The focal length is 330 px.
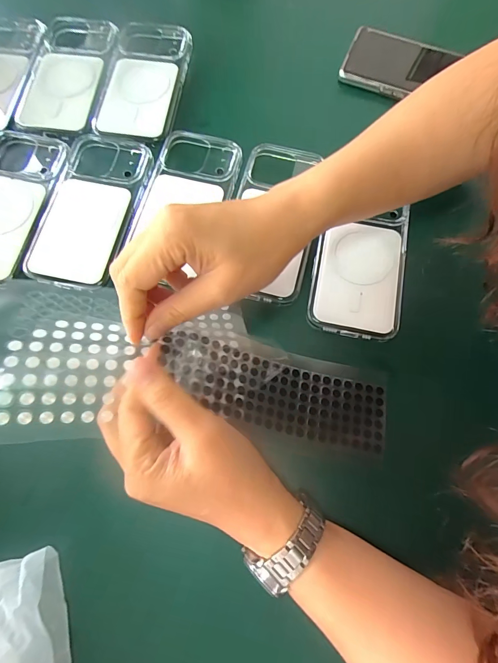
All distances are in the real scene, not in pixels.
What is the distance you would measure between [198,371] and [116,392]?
52 mm

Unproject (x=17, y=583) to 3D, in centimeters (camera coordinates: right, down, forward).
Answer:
(-14.4, 15.6, 20.6)

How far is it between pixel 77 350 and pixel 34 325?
34 mm

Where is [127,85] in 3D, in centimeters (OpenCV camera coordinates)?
(-13.0, -26.5, 35.8)

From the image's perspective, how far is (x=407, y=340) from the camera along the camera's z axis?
300 millimetres

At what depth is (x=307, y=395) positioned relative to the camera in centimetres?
25.4

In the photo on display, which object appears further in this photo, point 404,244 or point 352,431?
point 404,244

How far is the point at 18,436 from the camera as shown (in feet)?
0.60

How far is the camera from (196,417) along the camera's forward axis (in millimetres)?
184

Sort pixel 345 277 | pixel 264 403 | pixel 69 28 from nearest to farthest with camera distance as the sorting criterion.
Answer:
pixel 264 403, pixel 345 277, pixel 69 28

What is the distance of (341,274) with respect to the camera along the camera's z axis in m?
0.28

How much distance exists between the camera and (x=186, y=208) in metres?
0.18

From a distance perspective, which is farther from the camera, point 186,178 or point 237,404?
point 186,178

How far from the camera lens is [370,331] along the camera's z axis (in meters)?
0.27

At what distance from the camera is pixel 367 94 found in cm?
35.2

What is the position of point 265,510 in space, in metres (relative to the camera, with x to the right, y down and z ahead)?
(0.009, 0.100, 0.185)

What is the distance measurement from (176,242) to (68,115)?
0.26m

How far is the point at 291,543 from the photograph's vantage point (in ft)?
0.60

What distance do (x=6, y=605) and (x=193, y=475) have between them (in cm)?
14.4

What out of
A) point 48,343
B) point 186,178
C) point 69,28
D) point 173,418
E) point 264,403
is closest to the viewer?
point 173,418

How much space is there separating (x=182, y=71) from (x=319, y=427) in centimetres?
37.7

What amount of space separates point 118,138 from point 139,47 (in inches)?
5.60

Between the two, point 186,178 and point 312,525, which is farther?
point 186,178
